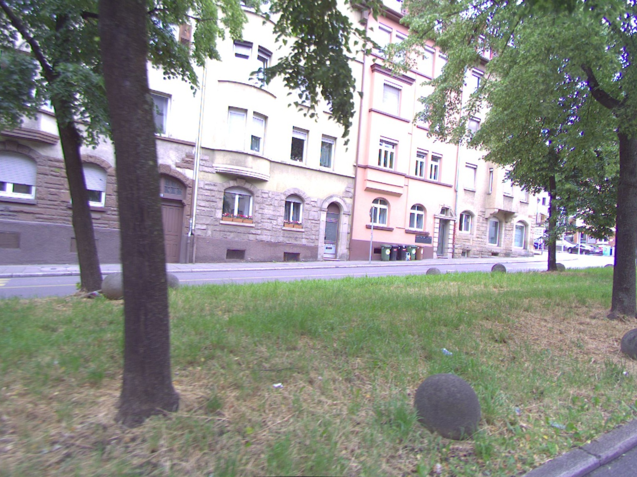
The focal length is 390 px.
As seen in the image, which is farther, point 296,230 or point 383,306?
point 296,230

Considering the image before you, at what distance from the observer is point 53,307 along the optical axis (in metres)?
5.36

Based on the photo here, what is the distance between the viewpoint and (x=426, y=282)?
9203 millimetres

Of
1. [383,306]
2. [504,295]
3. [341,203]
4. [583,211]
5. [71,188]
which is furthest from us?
[341,203]

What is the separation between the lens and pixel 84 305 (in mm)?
5494

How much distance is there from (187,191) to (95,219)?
12.8ft

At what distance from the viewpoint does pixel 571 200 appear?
13265 mm

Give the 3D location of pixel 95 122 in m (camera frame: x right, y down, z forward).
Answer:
(-3.28, -1.64, 5.63)

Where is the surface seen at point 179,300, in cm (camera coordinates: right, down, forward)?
(-219, 93, 608)

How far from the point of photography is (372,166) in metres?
23.0

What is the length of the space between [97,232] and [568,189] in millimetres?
17830

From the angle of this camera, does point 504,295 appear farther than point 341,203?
No

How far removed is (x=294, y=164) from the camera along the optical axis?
67.1ft

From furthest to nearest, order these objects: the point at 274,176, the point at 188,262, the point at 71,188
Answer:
the point at 274,176
the point at 188,262
the point at 71,188

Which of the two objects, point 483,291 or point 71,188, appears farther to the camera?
point 483,291

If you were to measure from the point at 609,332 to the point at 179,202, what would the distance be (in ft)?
52.7

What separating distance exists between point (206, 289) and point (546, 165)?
1259cm

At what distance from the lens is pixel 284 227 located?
20279 millimetres

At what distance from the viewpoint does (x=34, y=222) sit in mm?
14294

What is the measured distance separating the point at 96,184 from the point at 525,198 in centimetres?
3068

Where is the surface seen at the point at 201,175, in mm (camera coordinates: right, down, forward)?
(-5387, -2772, 17790)

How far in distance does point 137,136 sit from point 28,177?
1528 cm

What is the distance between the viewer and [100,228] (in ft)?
50.9
